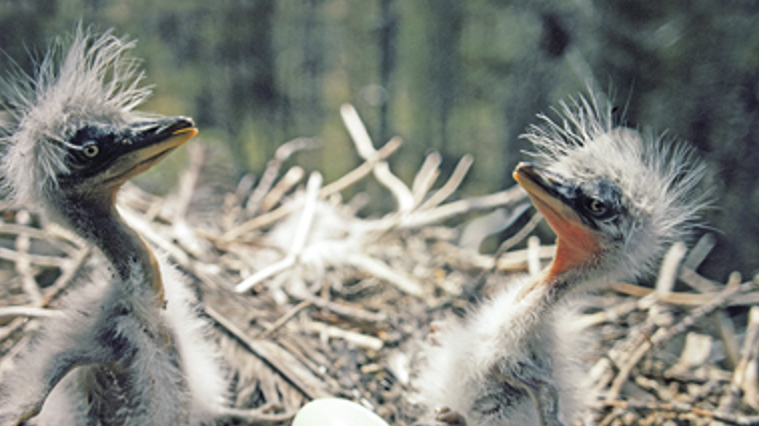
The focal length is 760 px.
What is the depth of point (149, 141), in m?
0.267
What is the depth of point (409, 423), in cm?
33.1
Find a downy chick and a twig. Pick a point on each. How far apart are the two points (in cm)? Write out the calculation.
Downy chick: pixel (131, 301), depth ≈ 27.9 cm
Twig: pixel (321, 195), depth ≈ 46.8 cm
Gap across the image ≈ 7.3 cm
Depth gap = 46.8 - 27.9 = 18.9 cm
Total distance = √(gap across the image² + depth gap²) = √(7.3² + 18.9²) = 20.3 cm
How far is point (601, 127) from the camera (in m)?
0.315
